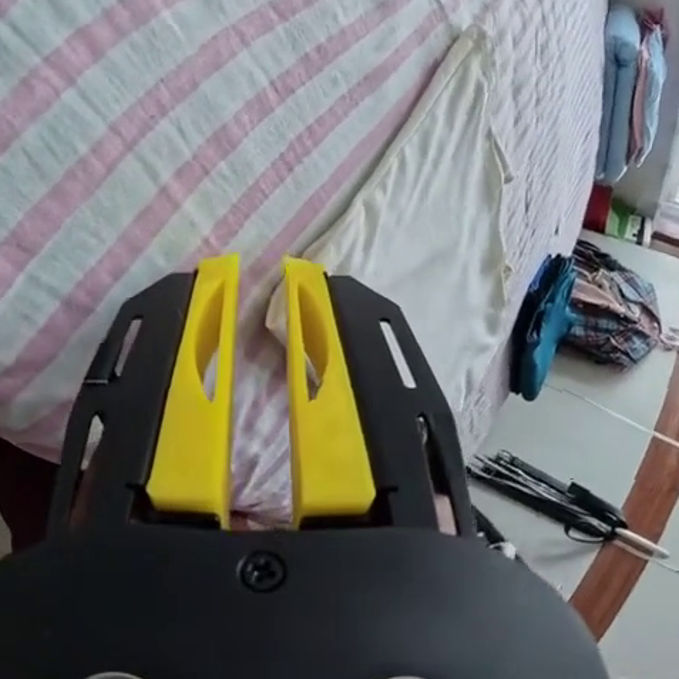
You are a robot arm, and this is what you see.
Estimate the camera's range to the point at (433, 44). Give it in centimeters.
Roughly 26.0 cm from the viewpoint.
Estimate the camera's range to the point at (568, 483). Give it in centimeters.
Roughly 156.6 cm from the viewpoint.
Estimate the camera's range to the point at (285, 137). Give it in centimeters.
Roughly 19.0 cm from the viewpoint.
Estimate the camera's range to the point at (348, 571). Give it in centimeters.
Roughly 5.5 cm from the viewpoint.
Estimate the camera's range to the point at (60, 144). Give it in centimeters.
Roughly 10.4 cm from the viewpoint.
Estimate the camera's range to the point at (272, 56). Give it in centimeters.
Roughly 16.1 cm from the viewpoint.
